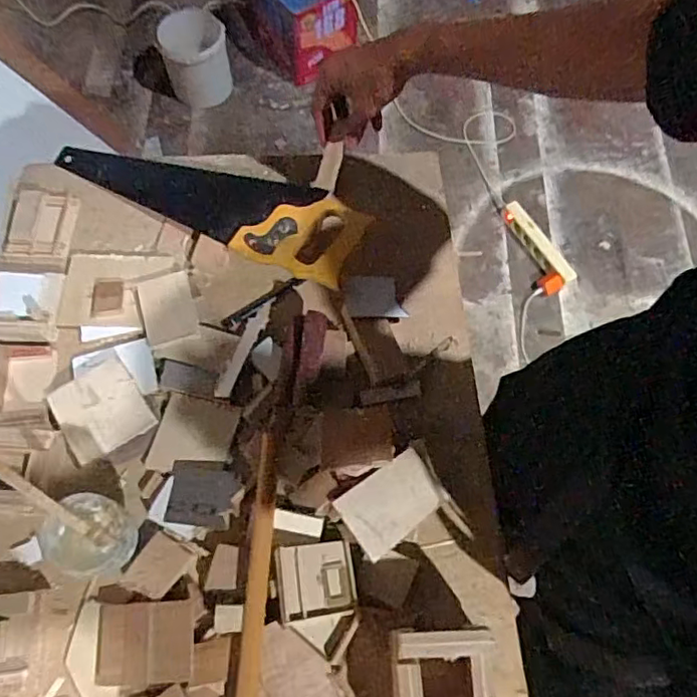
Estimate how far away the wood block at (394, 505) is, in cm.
57.6
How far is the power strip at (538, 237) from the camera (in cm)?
171.3
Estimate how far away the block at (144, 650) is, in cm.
53.4
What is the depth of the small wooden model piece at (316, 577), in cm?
54.8
